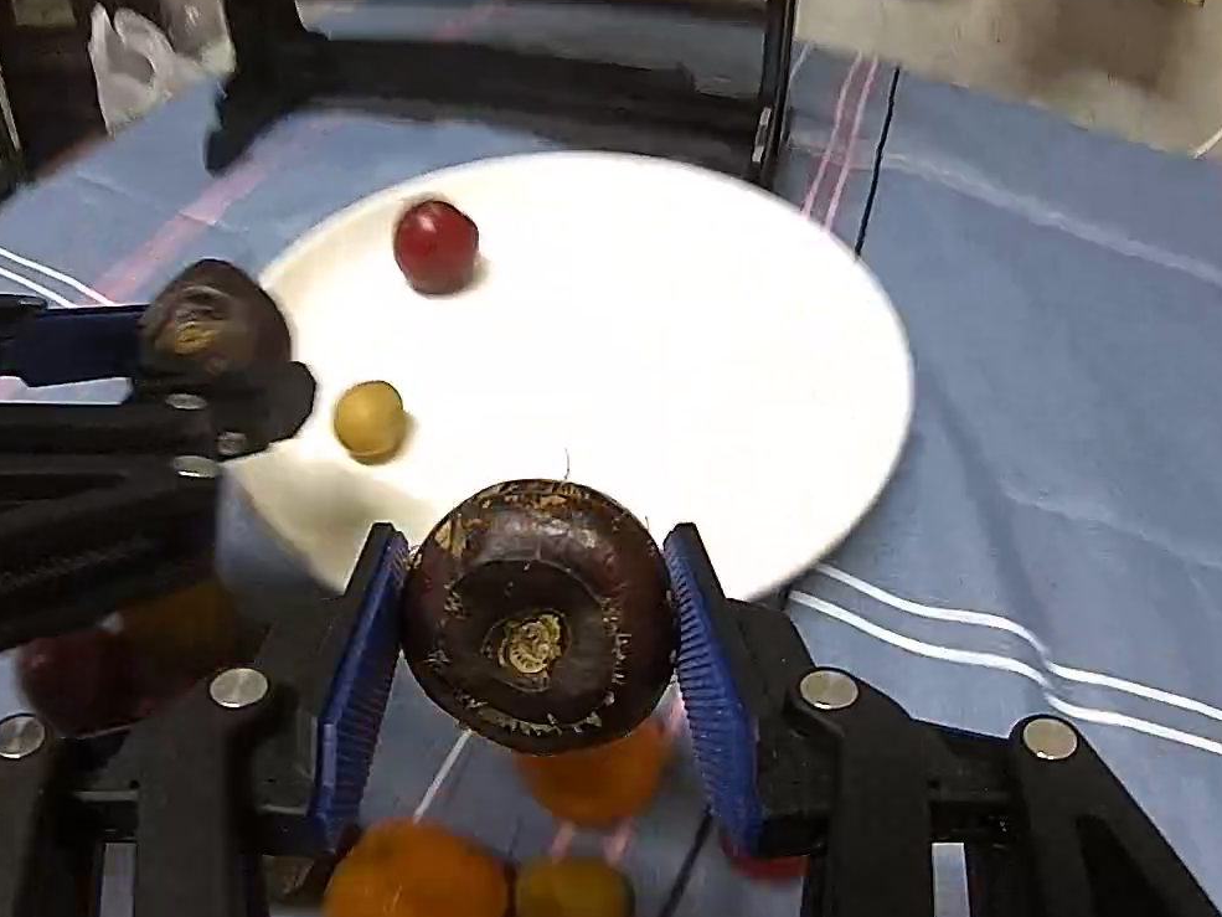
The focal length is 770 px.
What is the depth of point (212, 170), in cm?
45.9
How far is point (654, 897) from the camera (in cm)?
15.9
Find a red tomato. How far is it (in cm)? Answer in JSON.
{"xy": [432, 237], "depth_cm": 32.6}
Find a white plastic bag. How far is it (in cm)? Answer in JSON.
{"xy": [135, 68], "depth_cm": 108.1}
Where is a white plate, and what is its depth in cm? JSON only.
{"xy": [659, 338], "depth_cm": 31.6}
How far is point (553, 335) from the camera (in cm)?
32.0
